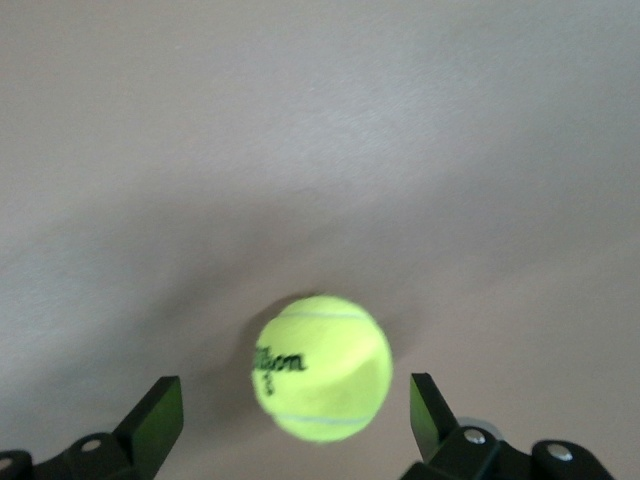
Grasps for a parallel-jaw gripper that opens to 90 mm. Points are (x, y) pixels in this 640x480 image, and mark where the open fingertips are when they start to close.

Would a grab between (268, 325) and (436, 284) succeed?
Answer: No

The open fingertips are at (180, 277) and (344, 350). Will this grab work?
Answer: No

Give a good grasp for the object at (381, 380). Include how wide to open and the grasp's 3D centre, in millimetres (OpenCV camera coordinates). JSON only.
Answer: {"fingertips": [[235, 380], [403, 334]], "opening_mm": 89, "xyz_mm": [-1, 59, 197]}

